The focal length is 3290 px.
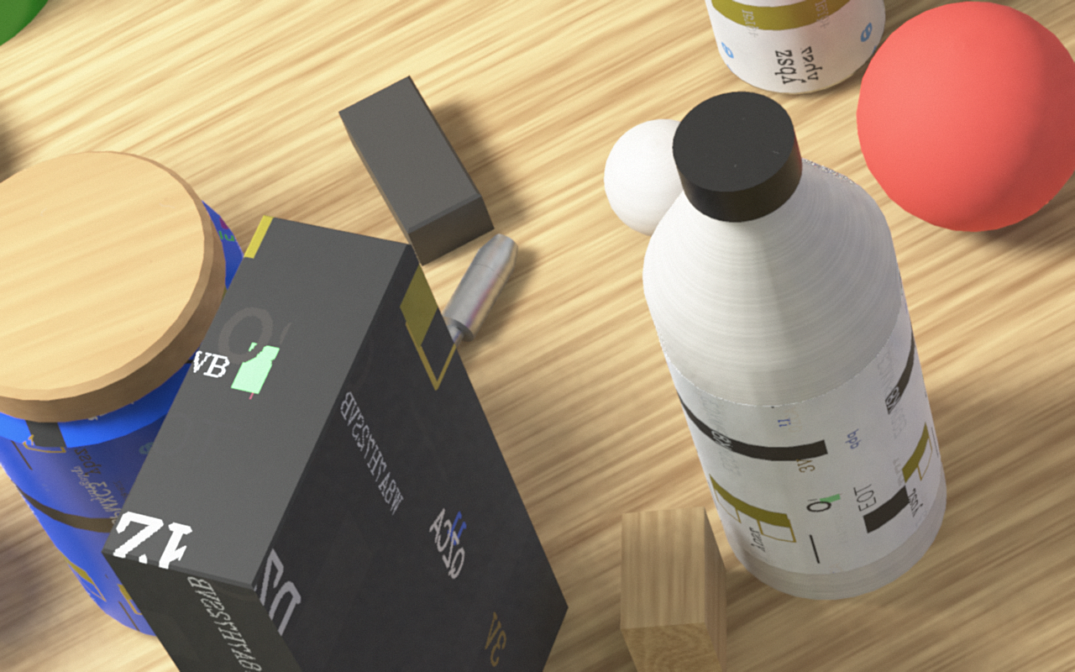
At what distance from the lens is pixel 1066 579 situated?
2.968 ft

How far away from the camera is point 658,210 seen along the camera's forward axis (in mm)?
972

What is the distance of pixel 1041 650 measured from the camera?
894mm

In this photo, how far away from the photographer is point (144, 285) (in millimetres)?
858

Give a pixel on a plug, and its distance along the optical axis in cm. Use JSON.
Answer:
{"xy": [479, 288], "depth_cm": 98.7}

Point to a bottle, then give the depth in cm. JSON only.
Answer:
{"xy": [794, 356], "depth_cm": 81.7}

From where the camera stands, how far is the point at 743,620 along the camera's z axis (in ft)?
3.02

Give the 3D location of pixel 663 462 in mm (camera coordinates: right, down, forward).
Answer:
(37, 37, 953)

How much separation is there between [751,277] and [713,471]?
0.303ft

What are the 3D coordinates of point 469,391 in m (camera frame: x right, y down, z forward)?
(-0.017, 0.014, 0.834)

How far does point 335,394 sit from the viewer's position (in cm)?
76.4

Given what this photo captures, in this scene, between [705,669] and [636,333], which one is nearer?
[705,669]

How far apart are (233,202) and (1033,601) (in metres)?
0.29

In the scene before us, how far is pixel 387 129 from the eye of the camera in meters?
1.02

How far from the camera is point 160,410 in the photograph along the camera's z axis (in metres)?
0.86

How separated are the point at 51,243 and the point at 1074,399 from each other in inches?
11.49

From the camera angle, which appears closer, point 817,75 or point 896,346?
point 896,346
